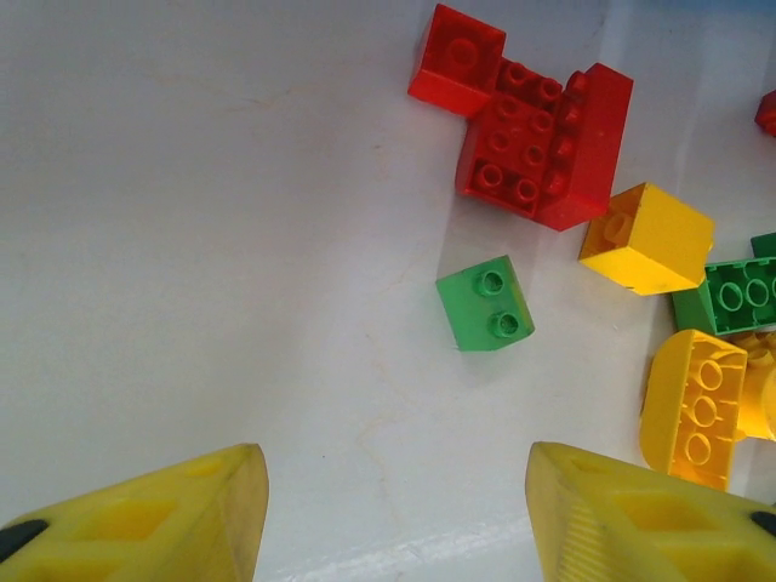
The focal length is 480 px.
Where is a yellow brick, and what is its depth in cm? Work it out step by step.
Location: (646, 238)
Edges: (626, 287), (676, 199)
Span in the image = sqrt((676 - 626)^2 + (287 - 199)^2) = 101 px
True span: about 4.3 cm
Depth = focal length * true span / span in the image = 480 * 4.3 / 101 = 20.4 cm
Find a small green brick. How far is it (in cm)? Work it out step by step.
Location: (486, 303)
Edges: (471, 267), (500, 348)
Span in the image = sqrt((500 - 471)^2 + (348 - 267)^2) = 86 px
True span: about 3.1 cm
Depth = focal length * true span / span in the image = 480 * 3.1 / 86 = 17.3 cm
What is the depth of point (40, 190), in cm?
16.4
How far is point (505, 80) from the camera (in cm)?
19.5
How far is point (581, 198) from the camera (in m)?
0.19
